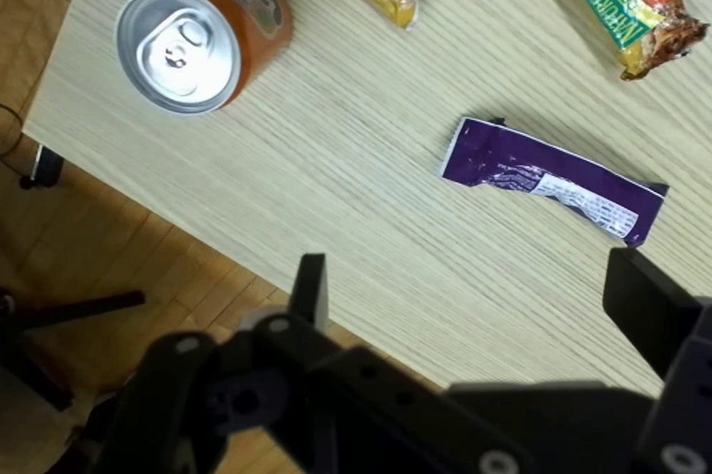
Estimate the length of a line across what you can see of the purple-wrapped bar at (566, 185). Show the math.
Physical span ~ 13.3 cm
Edge pixels: (451, 142), (654, 218)
Apparent span = sqrt((654 - 451)**2 + (218 - 142)**2) = 217 px
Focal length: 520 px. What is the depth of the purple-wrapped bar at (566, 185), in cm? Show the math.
Distance from the camera = focal length * physical span / apparent span = 520 * 13.3 / 217 = 31.9 cm
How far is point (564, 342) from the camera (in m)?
0.39
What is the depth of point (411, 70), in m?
0.32
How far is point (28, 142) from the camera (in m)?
1.18
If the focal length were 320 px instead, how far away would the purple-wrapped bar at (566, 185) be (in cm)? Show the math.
Distance from the camera = focal length * physical span / apparent span = 320 * 13.3 / 217 = 19.6 cm
